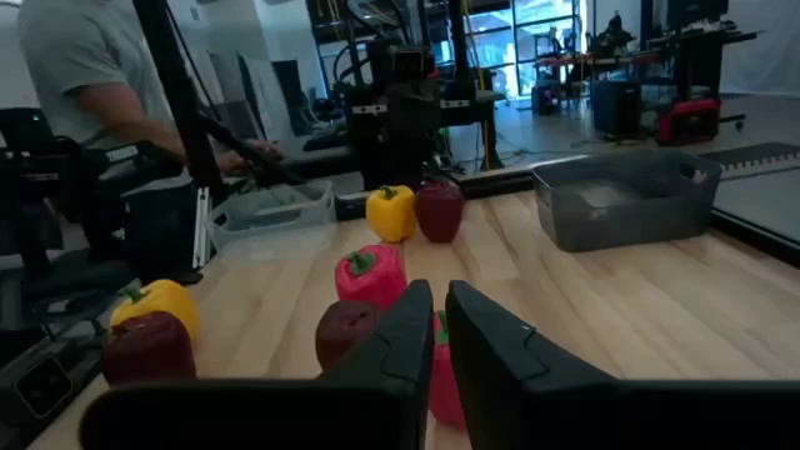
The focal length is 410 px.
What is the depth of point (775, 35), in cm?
374.5
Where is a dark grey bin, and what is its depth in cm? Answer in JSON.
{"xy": [615, 205], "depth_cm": 47.0}
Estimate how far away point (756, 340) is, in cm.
31.7
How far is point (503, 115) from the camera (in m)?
5.119
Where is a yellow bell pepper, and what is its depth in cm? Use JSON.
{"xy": [163, 295], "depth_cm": 40.6}
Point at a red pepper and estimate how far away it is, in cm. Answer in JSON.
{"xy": [370, 274], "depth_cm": 38.4}
